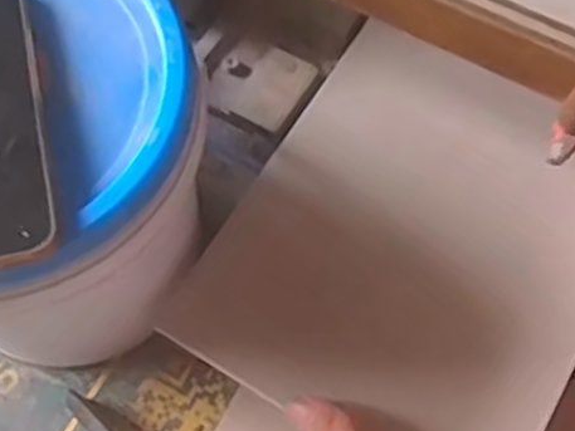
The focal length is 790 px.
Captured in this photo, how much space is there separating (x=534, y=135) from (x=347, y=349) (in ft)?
0.63

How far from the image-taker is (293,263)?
19.64 inches

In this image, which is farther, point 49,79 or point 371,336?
point 371,336

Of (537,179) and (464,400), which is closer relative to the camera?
(464,400)

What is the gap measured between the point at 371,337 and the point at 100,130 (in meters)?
0.21

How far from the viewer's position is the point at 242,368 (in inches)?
18.37

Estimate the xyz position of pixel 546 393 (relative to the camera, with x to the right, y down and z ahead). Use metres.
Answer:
(0.152, 0.105, 0.466)

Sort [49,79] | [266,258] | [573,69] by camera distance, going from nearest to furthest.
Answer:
[49,79], [573,69], [266,258]

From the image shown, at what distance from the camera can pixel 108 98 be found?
39.0 centimetres

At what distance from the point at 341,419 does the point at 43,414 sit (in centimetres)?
21.1

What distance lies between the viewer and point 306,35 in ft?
1.93

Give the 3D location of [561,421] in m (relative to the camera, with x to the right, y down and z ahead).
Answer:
(0.175, 0.132, 0.506)

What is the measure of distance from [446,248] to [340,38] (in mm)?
178

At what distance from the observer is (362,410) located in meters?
0.46

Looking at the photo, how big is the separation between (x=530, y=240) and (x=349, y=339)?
0.14m

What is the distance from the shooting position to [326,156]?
20.92 inches

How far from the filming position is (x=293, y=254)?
1.645ft

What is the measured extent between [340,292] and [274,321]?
45 millimetres

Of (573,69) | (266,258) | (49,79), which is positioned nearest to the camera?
(49,79)

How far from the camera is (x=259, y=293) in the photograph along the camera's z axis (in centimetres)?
48.7

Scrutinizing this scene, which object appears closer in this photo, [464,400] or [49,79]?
[49,79]

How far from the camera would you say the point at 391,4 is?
47.6 cm

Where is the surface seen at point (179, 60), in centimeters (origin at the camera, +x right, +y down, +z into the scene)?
(-5.2, -7.5, 38.6)
